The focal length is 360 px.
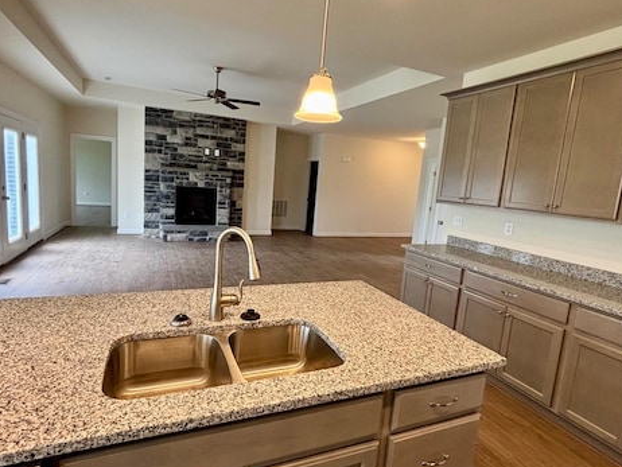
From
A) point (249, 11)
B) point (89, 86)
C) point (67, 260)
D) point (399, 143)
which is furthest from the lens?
point (399, 143)

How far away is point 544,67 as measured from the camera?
283cm

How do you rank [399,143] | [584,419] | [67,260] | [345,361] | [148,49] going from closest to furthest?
[345,361]
[584,419]
[148,49]
[67,260]
[399,143]

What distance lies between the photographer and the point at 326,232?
9.47m

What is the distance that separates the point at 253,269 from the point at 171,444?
610 millimetres

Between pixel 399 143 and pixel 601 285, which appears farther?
pixel 399 143

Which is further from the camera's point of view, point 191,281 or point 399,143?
point 399,143

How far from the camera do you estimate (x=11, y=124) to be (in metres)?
4.98

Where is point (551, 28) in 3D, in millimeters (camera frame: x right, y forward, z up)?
(1737, 2709, 1489)

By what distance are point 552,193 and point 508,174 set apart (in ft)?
1.37

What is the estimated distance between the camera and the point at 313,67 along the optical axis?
500cm

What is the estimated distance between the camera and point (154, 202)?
7695 millimetres

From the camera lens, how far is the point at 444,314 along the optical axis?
3.25 m

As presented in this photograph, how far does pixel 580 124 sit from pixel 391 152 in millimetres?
7290

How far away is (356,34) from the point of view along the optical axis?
9.85 ft

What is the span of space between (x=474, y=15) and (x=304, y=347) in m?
2.53

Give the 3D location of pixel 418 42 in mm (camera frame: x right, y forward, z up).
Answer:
(890, 3087, 1609)

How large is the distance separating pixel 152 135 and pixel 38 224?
107 inches

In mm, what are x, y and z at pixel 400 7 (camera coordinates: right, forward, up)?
(609, 2520, 1559)

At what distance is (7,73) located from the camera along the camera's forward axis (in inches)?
189

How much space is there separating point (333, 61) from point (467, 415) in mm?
4343

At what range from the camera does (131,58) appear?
5074 mm

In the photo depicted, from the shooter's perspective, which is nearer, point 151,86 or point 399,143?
point 151,86
